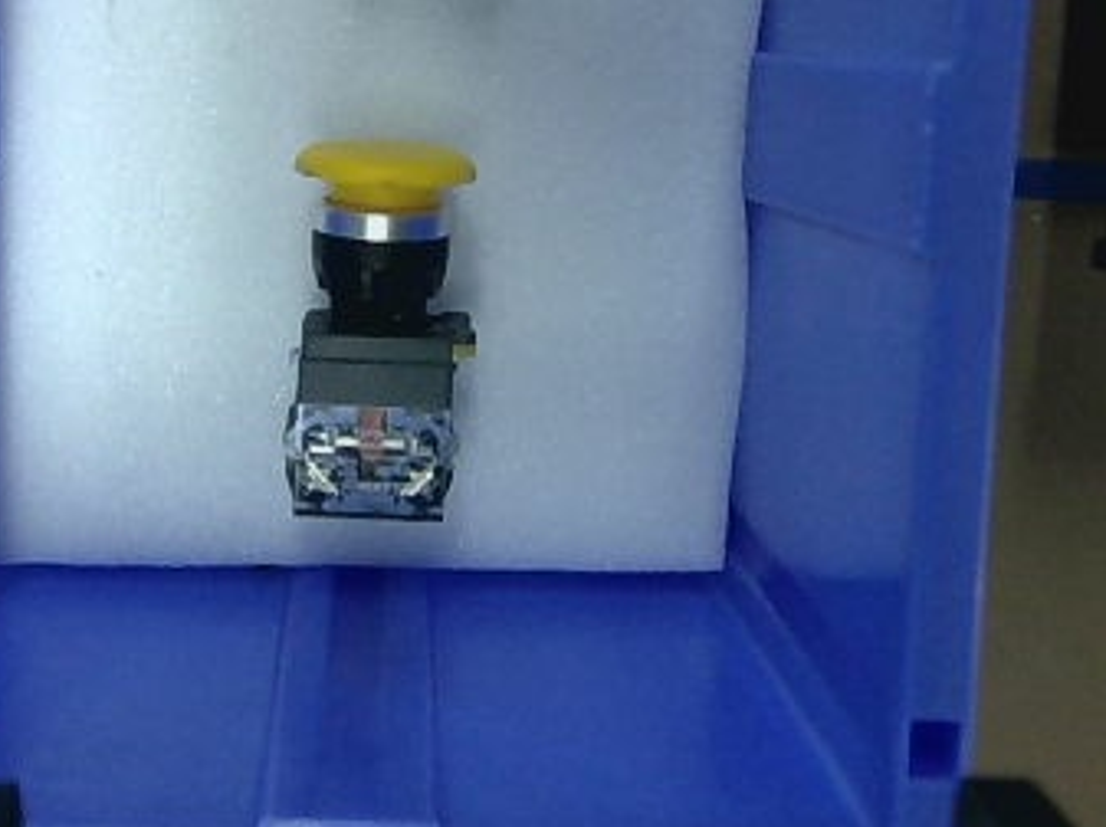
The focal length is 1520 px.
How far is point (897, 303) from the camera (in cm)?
25.2
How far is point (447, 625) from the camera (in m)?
0.33
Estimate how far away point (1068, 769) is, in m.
0.40
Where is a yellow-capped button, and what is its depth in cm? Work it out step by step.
Pixel: (379, 175)
Opposite edges: (310, 177), (474, 177)
Size in the image = 474 - 310 = 164 px
Real size ≈ 3.4 cm
Depth = focal length × real size / size in the image = 1520 × 3.4 / 164 = 31.5 cm
